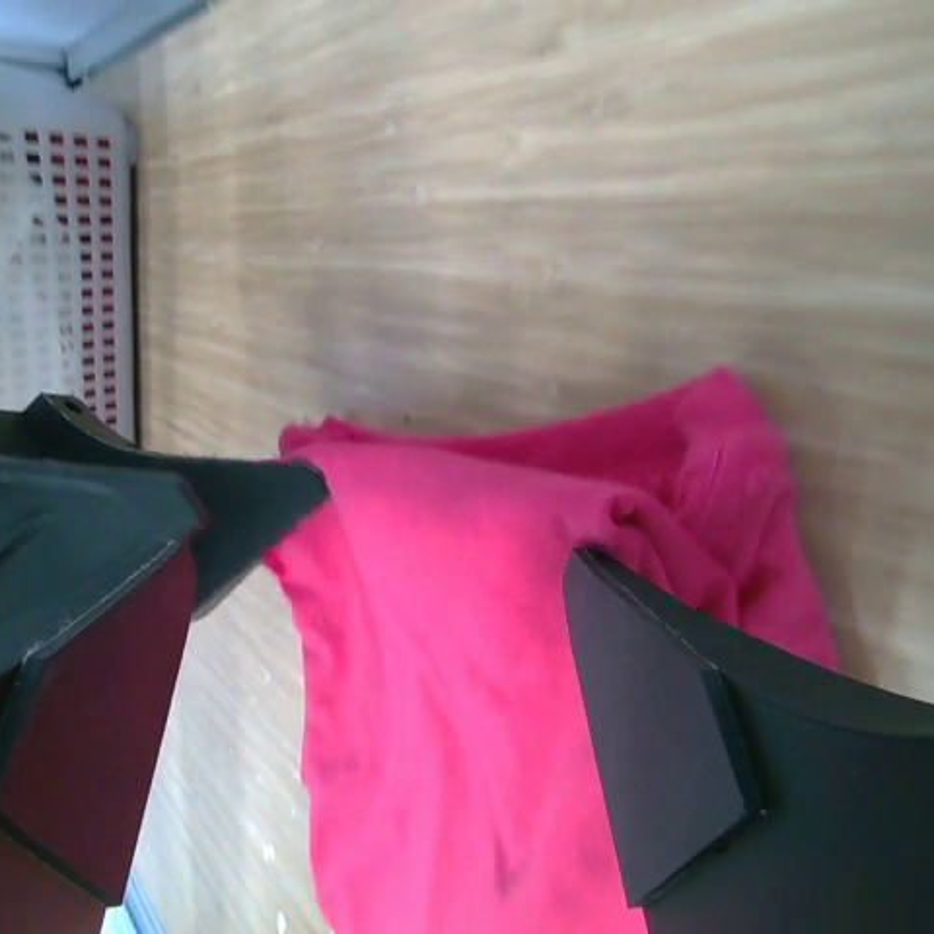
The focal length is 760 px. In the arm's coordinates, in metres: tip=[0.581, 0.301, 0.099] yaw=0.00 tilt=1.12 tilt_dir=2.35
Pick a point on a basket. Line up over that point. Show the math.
Basket: pixel (41, 263)
Where the gripper would land: (491, 535)
Offset right in the image: about -0.341 m
Offset up in the image: about 0.079 m
Image right, in the arm's axes = (cos(yaw), sin(yaw)) = (cos(0.00), sin(0.00)) = (1.000, 0.000)
Image up, in the arm's axes = (-sin(yaw), cos(yaw)) = (0.000, 1.000)
Move = offset right * image right + offset up * image up = -0.341 * (1.000, 0.000) + 0.079 * (0.000, 1.000) = (-0.341, 0.079) m
New position = tip + move = (0.581, 0.301) + (-0.341, 0.079) = (0.240, 0.380) m
Length of the move = sqrt((-0.341)^2 + 0.079^2) = 0.350 m
Lined up before moving (within 0.02 m)? 0.350 >= 0.02, so no
